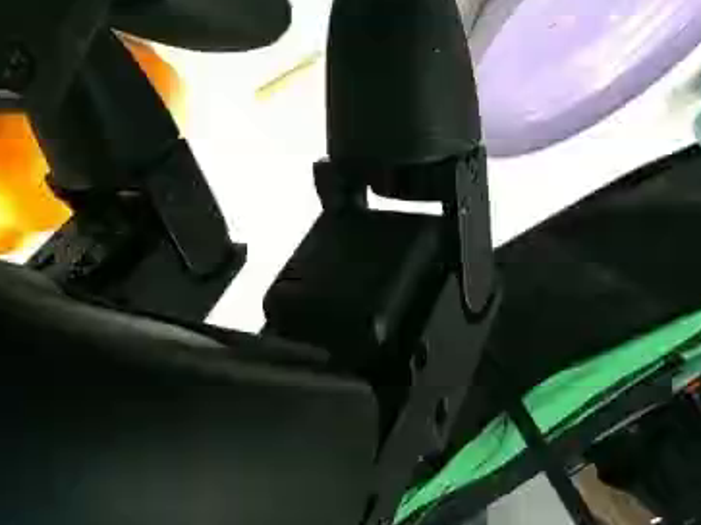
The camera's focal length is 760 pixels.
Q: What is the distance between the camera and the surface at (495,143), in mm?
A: Looks like 403 millimetres.
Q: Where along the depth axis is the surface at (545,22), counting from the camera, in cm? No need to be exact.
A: It's 36 centimetres away.
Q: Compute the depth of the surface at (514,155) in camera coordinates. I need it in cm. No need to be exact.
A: Maybe 42 centimetres.
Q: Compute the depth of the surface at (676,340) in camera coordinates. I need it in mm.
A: The depth is 1117 millimetres.
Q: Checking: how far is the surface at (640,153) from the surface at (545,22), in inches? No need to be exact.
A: 12 inches
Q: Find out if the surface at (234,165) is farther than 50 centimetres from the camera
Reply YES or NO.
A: NO
